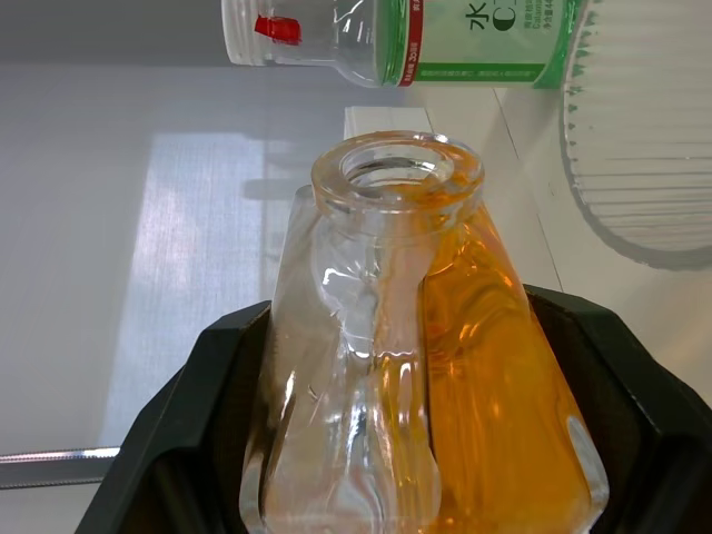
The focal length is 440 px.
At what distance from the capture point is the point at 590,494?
0.061 m

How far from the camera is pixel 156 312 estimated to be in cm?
55.7

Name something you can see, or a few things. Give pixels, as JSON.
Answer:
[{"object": "yellow-orange liquid", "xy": [491, 333]}]

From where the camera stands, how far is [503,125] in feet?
1.087

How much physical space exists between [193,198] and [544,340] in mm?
668

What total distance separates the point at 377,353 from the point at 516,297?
0.028m

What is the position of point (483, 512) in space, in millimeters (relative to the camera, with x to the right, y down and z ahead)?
(18, 35, 61)

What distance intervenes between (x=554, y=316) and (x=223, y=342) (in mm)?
59

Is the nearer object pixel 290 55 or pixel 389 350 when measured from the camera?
pixel 389 350

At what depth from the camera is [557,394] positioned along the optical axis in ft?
0.225

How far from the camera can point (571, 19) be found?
21.0cm

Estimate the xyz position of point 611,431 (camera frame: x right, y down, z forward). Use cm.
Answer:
(3.8, 2.5, 6.4)

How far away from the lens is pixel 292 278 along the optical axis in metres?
0.089

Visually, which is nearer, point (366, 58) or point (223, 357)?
point (223, 357)

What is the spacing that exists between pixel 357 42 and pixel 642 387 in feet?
0.692

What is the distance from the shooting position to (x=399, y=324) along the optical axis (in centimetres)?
7.6

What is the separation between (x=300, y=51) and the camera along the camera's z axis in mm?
231

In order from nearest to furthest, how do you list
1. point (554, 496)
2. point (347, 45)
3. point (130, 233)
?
point (554, 496) < point (347, 45) < point (130, 233)
